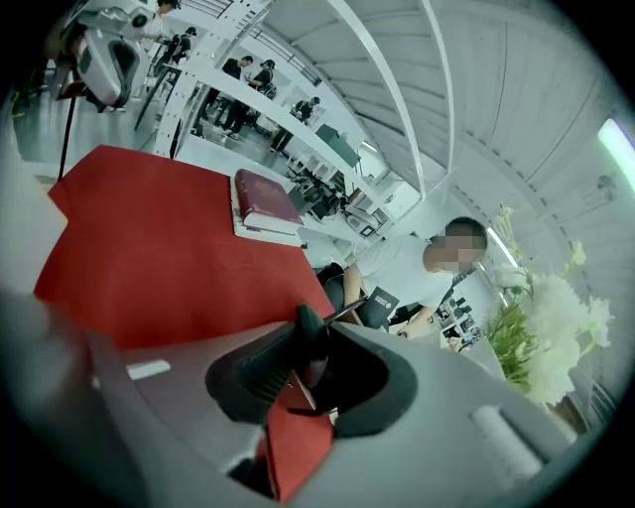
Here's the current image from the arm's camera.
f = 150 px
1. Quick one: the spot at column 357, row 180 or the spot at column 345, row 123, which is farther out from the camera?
spot at column 345, row 123
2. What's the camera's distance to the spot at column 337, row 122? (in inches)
125.0
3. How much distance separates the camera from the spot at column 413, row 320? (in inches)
31.9
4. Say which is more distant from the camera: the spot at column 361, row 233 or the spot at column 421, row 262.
spot at column 361, row 233
